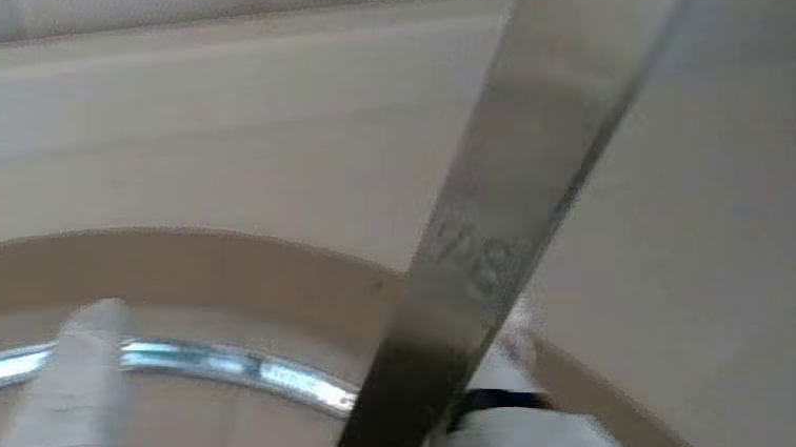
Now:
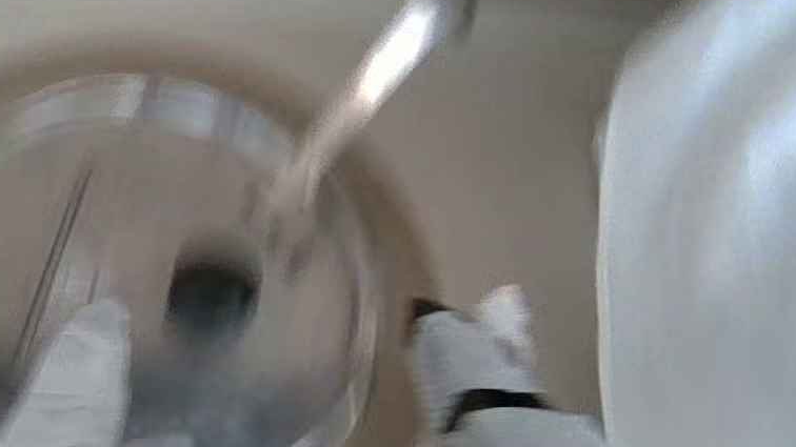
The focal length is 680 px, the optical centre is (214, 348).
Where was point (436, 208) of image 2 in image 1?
[708, 405]
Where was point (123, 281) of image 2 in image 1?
out of view
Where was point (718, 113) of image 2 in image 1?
out of view
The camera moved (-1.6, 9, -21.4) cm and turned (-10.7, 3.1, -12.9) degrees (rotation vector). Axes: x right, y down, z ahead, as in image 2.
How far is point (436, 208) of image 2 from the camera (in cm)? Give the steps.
In image 1: (708, 405)
Lens distortion: small
Without the rotation = (708, 405) rotated by (10.7, -3.1, 12.9) degrees = (639, 379)
Disparity in x = 639 − 436 = 203 px
Pixels from centre = 639 − 214 = 425 px
Depth = (focal length × move right − pixels from centre × move ahead) ÷ disparity = (680 × (-1.6) − 425 × (-21.4)) ÷ 203 = (-1088 − (-9095)) ÷ 203 = 8007 ÷ 203 = 39.4 cm
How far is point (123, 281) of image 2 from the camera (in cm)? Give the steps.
In image 1: out of view, so can't triangulate
Estimated depth ≈ 34.2 cm
